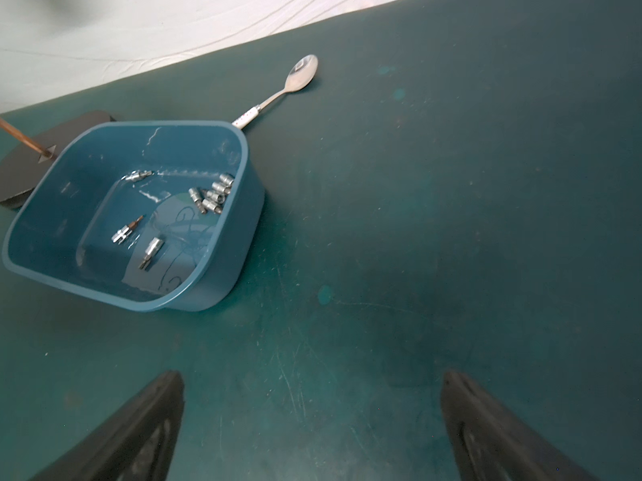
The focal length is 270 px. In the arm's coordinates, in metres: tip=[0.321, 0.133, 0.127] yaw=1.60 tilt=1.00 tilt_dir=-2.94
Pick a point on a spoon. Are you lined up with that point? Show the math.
Spoon: pixel (301, 73)
Spot straight below the gripper: (346, 395)
Error right in the image ≈ -0.030 m
Error up in the image ≈ 0.333 m
Image right, in the arm's axes = (cos(yaw), sin(yaw)) = (cos(1.60), sin(1.60)) = (-0.029, 1.000)
Image up, in the arm's axes = (-sin(yaw), cos(yaw)) = (-1.000, -0.029)
Move = error right · image right + error up · image up = -0.030 · (-0.029, 1.000) + 0.333 · (-1.000, -0.029) = (-0.332, -0.040) m
Target = tip + move = (0.321, 0.133) + (-0.332, -0.040) = (-0.011, 0.093) m
Distance to move = √((-0.332)² + (-0.040)²) = 0.334 m
Lined up (within 0.02 m)? 0.334 ≥ 0.02, so no
